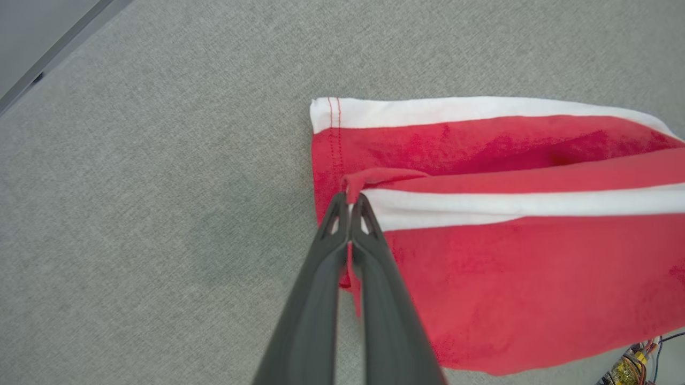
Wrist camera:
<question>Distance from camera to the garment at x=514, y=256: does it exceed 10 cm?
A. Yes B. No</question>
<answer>A.</answer>
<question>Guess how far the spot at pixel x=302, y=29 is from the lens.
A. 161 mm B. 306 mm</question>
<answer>A.</answer>
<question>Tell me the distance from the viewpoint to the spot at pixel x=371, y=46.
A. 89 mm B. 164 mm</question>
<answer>B.</answer>
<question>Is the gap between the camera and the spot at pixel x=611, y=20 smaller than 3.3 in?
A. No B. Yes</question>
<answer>A.</answer>
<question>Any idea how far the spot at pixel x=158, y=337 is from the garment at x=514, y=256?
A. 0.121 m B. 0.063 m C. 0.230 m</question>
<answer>C.</answer>
